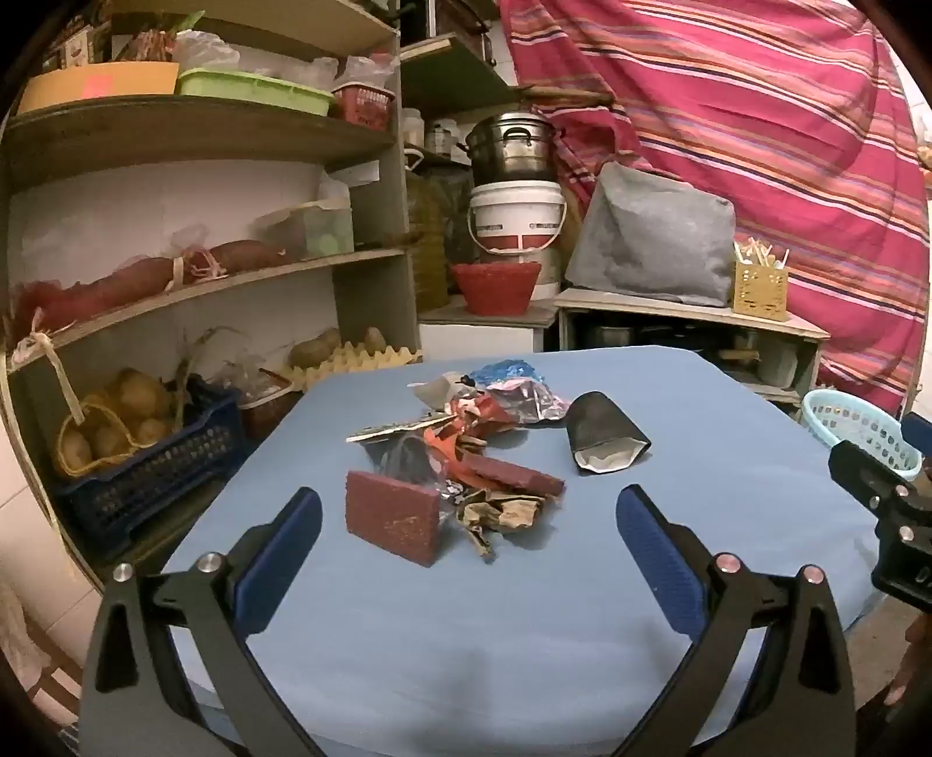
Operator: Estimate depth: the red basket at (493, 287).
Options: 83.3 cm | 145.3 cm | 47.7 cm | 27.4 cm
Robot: 83.3 cm
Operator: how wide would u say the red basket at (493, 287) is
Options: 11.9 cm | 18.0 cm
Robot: 18.0 cm
